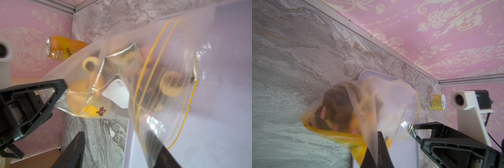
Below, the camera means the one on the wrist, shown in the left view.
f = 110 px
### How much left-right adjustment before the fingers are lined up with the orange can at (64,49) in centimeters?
Around 14.0 centimetres to the left.

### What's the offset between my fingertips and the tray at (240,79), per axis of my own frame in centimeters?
The move is 12.4 centimetres to the right, 3.3 centimetres up and 3.5 centimetres forward.

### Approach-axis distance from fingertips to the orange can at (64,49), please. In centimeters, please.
Around 24.6 centimetres to go.

